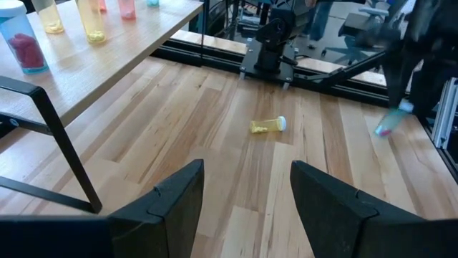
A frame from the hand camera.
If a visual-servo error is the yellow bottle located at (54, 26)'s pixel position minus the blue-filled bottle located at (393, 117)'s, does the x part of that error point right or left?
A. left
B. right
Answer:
A
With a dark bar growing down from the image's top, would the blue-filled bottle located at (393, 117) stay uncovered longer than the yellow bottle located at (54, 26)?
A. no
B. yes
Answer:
B
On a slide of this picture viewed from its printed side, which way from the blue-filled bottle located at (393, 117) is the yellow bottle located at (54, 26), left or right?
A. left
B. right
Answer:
A
